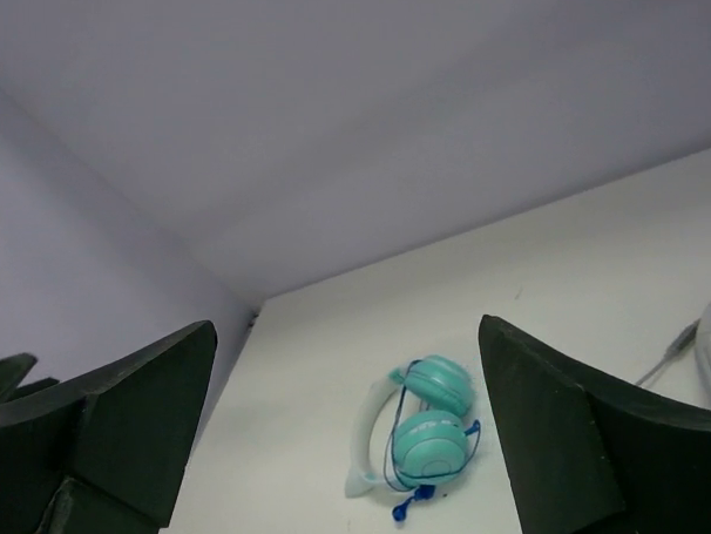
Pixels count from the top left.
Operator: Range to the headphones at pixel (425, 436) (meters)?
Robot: 0.506
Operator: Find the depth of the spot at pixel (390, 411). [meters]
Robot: 0.658
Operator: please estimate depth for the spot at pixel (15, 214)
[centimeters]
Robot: 83.2
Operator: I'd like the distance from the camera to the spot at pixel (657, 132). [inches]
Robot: 25.5
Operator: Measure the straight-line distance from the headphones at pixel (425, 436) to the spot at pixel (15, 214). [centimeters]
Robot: 80.9
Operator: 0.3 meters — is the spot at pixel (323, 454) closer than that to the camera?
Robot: no
